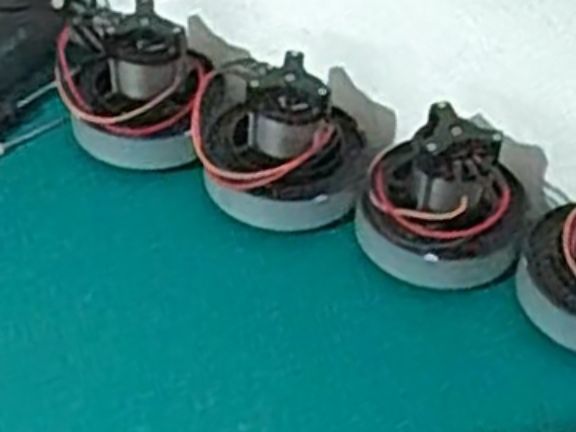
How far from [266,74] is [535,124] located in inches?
8.15

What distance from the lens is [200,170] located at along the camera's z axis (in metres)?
0.830

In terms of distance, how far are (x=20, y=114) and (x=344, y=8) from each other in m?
0.283

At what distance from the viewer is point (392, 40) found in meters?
0.817

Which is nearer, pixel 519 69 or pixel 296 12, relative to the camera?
pixel 519 69

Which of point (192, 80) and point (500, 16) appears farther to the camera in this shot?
point (192, 80)

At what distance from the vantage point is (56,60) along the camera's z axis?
88.6 centimetres

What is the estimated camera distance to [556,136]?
2.569 ft

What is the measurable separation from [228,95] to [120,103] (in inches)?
3.78

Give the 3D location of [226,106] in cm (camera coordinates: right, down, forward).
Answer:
(-4.8, -8.5, 80.9)

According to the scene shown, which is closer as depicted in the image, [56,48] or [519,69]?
[519,69]

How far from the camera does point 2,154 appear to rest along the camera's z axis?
85.6 cm

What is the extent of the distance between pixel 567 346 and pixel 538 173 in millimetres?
157

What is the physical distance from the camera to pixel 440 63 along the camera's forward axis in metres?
0.803

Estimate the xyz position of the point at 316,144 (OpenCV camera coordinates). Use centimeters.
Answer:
(2.1, -5.3, 78.0)

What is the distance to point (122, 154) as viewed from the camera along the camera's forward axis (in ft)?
2.735

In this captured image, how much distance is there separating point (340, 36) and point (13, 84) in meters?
0.274

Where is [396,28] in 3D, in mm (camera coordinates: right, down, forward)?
(84, -146, 808)

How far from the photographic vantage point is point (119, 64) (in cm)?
82.3

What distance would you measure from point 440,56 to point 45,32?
334 millimetres

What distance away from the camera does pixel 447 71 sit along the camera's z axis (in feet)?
2.634
